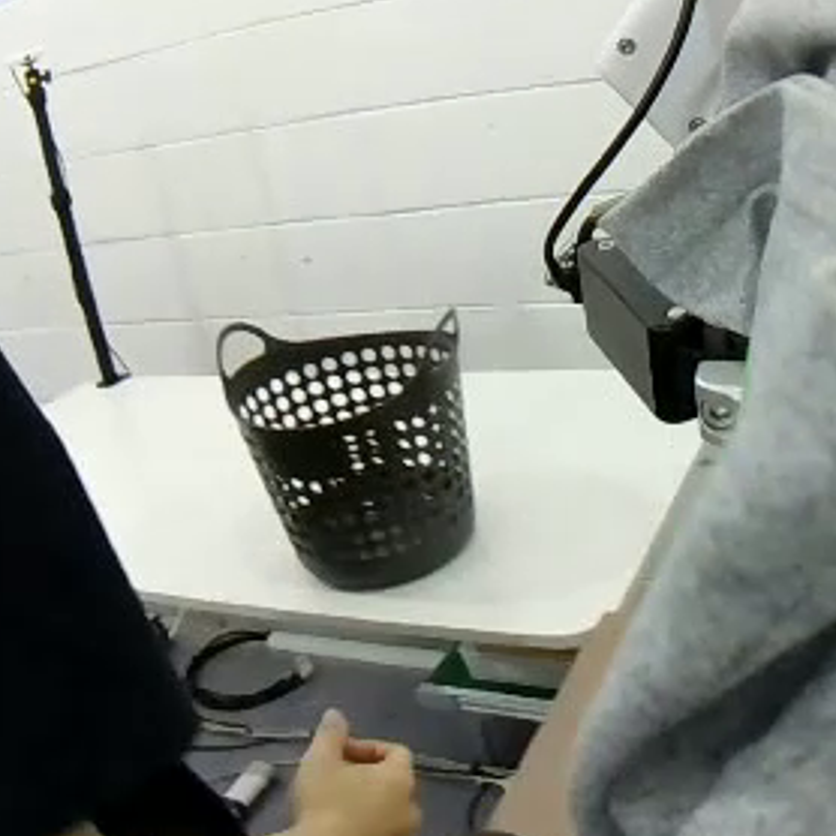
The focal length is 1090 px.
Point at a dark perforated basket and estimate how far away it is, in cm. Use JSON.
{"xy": [380, 455], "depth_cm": 97.5}
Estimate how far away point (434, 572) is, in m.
1.039
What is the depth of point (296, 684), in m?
2.276
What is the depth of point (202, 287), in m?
2.092
